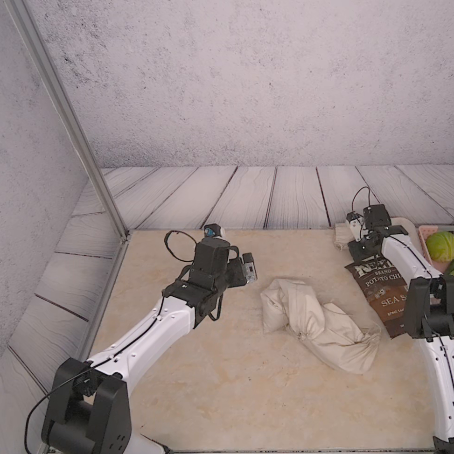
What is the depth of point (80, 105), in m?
0.935
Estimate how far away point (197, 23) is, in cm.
80.1
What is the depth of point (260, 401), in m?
0.865
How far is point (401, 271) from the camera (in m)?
0.784
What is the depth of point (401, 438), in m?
0.806
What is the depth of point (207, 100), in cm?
93.2
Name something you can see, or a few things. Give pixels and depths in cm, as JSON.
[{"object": "green cucumber", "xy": [453, 263], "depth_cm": 111.7}]
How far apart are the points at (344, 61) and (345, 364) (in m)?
0.740
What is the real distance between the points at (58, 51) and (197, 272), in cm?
65.9
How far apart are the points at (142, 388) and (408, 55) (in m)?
1.047
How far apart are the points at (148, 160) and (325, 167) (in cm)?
53.9
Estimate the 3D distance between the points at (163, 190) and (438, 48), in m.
0.855
